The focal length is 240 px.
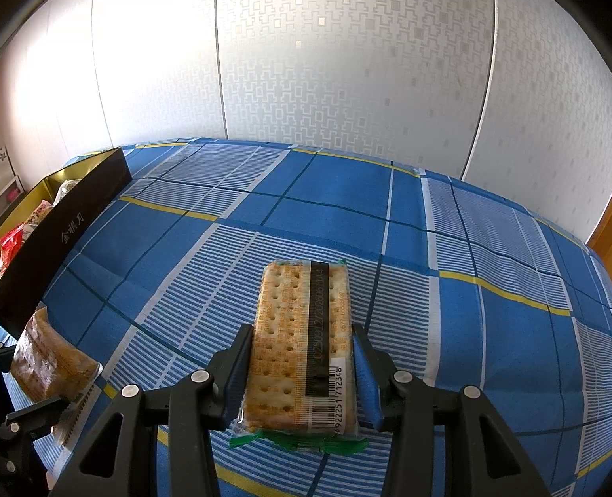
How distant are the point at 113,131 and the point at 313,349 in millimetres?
680

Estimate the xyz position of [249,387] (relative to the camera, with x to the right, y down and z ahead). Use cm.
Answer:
(-2.3, 5.8, 8.8)

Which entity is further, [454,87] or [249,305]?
[454,87]

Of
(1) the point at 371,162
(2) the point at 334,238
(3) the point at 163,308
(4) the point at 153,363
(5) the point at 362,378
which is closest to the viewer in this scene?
(5) the point at 362,378

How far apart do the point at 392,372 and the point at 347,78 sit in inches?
13.16

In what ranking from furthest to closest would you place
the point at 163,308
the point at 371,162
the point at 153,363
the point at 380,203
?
the point at 371,162 → the point at 380,203 → the point at 163,308 → the point at 153,363

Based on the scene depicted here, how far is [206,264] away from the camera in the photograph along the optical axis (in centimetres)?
15.9

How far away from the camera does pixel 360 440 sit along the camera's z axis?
0.077 metres

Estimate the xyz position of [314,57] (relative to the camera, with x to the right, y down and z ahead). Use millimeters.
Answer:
(12, -261, 255)

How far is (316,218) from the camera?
195mm

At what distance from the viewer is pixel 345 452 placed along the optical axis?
0.242 ft

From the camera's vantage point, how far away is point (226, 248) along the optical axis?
170 mm

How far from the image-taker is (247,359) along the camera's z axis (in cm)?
9.4

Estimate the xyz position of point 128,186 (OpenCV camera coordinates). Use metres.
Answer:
(-0.233, -0.086, 0.252)

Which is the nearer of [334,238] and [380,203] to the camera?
[334,238]

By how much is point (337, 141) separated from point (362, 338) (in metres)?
0.308

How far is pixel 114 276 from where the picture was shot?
0.484 ft

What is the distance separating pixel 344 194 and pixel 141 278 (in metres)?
0.188

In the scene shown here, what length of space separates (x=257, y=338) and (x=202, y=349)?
3.7 centimetres

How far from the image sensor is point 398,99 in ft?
0.870

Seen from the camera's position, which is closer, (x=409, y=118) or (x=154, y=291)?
(x=154, y=291)

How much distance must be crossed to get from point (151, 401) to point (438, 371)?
0.133m

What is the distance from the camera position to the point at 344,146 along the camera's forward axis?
0.337m
